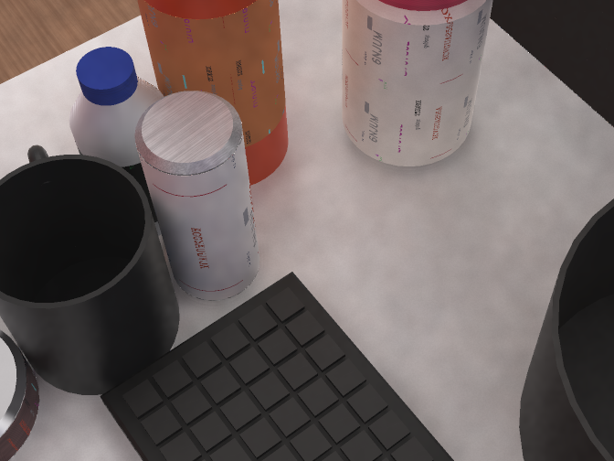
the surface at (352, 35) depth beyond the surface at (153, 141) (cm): 7.8
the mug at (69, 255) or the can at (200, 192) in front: can
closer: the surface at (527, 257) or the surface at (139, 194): surface at (139, 194)
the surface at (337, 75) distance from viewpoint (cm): 67.5
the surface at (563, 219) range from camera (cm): 60.6
